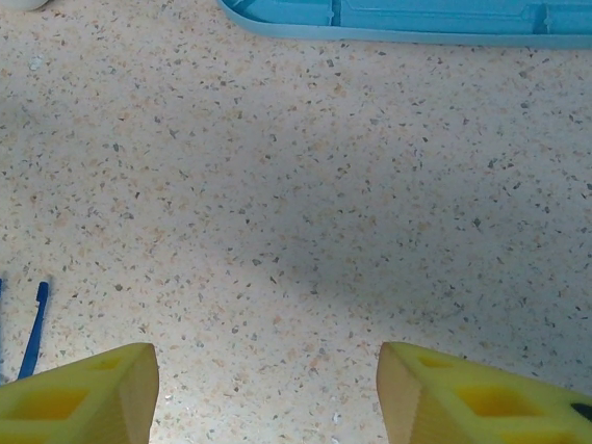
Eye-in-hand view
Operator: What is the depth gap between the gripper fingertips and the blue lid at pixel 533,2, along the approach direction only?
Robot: 6.7 inches
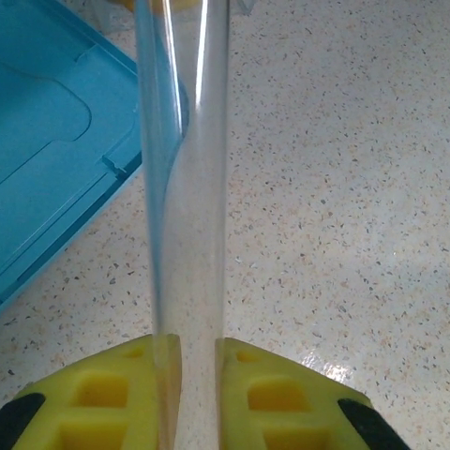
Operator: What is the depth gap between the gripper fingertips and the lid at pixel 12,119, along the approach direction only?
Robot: 6.8 inches
